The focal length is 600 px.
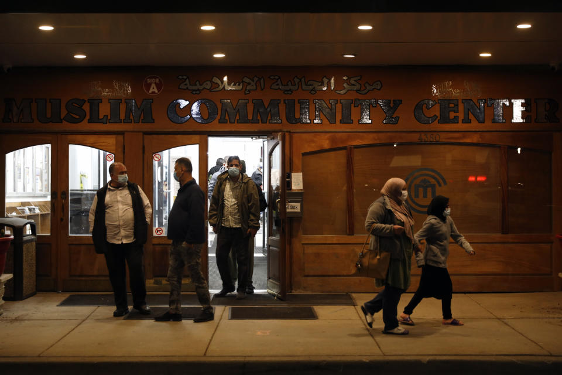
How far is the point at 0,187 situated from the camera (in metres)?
8.70

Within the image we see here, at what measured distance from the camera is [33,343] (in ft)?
19.8

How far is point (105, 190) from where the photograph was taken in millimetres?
7262

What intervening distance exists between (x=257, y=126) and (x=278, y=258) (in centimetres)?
192

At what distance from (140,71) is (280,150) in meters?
2.43

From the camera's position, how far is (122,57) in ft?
26.8

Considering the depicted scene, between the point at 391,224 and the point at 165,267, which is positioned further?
the point at 165,267

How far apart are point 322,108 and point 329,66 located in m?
0.62

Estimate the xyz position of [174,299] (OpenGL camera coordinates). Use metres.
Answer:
(-1.24, -1.31, -6.96)

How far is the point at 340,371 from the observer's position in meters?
5.27

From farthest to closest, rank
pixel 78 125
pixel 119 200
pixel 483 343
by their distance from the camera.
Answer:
pixel 78 125, pixel 119 200, pixel 483 343

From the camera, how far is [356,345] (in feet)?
19.6

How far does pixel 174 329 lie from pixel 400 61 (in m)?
4.79

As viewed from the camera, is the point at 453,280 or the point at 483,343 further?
the point at 453,280

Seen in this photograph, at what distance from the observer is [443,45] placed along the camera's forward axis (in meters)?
7.61

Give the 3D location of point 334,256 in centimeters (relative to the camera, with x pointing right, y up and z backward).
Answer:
(77, -100, -862)

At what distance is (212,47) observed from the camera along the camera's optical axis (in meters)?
7.65

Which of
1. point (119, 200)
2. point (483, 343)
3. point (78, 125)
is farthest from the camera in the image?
point (78, 125)

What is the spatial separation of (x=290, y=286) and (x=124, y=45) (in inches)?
158

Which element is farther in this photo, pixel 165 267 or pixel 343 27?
pixel 165 267

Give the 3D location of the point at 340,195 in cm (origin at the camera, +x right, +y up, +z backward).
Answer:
(87, -12, -873)

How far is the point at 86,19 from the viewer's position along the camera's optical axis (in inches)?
254

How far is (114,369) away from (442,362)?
9.70 feet
